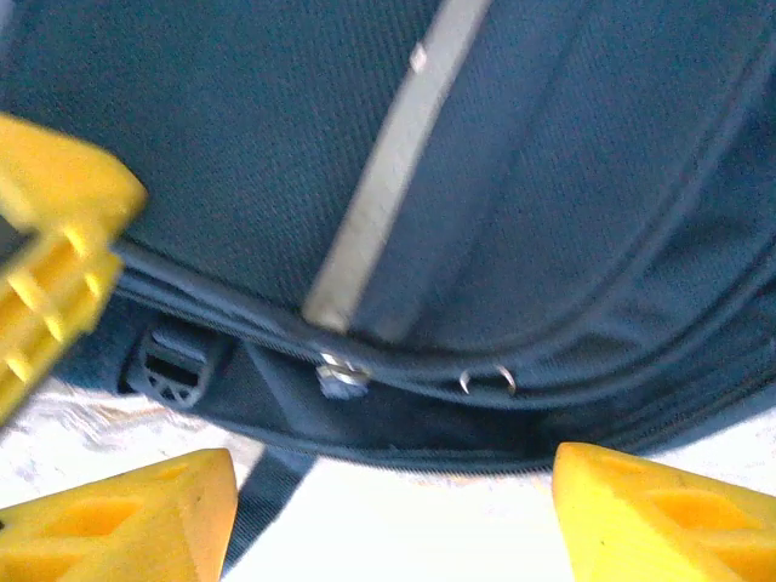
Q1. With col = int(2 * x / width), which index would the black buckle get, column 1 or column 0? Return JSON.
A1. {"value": "column 0"}

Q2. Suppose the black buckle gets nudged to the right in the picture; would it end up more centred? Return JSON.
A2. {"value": "yes"}

